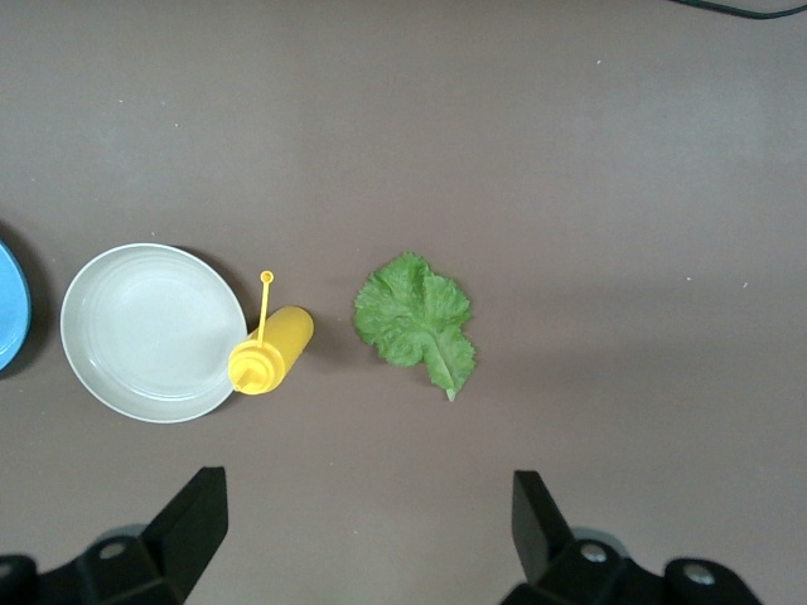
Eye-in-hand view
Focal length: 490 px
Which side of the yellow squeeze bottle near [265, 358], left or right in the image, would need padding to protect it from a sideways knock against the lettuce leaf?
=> right
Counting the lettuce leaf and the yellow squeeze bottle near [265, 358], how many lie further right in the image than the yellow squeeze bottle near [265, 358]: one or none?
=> one
